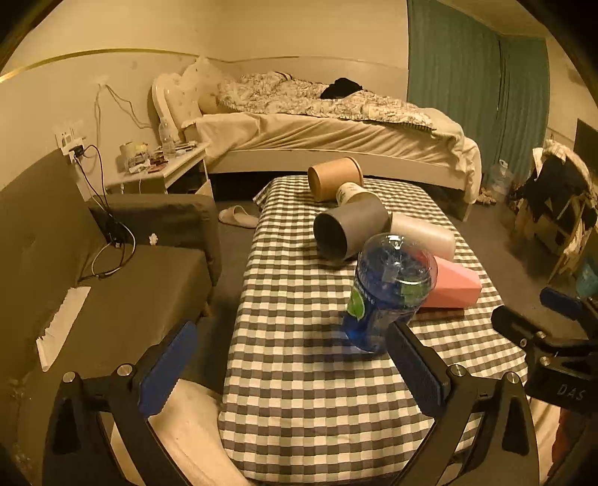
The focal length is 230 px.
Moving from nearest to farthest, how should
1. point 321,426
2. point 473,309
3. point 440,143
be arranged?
point 321,426 < point 473,309 < point 440,143

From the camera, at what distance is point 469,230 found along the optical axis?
4.239ft

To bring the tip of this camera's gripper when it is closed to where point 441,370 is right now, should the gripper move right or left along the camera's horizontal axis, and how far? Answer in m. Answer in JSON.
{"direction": "right", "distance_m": 0.054}

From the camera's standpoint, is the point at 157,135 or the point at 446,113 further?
the point at 446,113

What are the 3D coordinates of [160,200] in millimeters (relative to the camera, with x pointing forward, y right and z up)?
(644, -422, 180)

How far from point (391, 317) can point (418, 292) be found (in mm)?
29

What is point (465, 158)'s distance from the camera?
107.1 cm

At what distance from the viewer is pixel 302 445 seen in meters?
0.149

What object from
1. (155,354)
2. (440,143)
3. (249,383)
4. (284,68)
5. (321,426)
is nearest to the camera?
(155,354)

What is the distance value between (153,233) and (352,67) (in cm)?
265.6

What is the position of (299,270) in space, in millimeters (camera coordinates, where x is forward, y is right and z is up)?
(311, 12, -19)

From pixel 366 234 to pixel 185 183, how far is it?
4.097ft

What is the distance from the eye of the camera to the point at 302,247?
1.136 ft

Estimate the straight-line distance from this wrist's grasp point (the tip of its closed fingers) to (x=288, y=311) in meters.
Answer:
0.134

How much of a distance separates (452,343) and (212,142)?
1426 mm

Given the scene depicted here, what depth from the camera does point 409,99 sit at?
6.714 feet

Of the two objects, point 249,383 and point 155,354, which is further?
point 249,383

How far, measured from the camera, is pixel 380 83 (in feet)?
6.452

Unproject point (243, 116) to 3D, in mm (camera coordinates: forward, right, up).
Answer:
(1160, -280, 824)

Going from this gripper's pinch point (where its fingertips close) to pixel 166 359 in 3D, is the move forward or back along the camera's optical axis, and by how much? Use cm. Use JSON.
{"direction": "back", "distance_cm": 5.7}

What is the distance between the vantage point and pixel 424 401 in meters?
0.063

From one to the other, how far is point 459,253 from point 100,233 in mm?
1103

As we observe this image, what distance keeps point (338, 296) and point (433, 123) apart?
1.349 m

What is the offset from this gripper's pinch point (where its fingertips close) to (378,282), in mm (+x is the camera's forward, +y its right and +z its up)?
(34, 66, 15)

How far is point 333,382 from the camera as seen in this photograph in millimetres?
195

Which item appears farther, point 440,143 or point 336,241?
point 440,143

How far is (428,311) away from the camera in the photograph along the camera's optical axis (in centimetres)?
25.2
